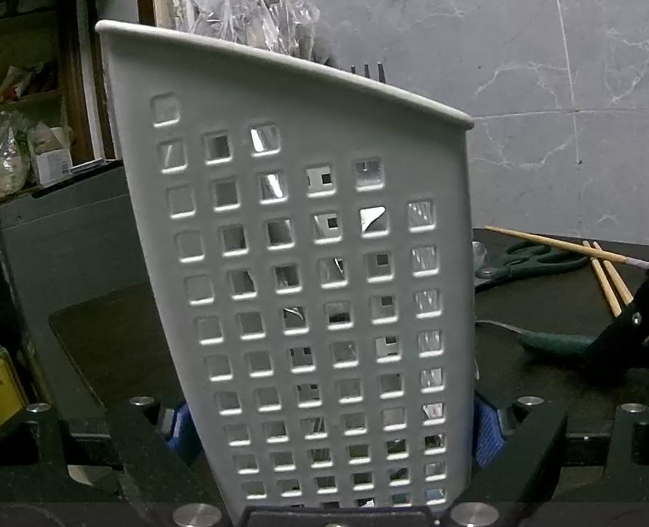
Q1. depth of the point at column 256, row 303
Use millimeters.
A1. 86 millimeters.

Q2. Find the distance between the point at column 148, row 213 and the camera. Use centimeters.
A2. 8.3 centimeters.

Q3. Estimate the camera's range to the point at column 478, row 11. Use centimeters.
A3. 48.7 centimeters.

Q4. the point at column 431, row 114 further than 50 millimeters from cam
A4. Yes.

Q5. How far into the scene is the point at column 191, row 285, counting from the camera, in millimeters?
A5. 86 millimeters.

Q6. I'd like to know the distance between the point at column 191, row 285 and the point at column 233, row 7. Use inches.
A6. 23.6 inches.

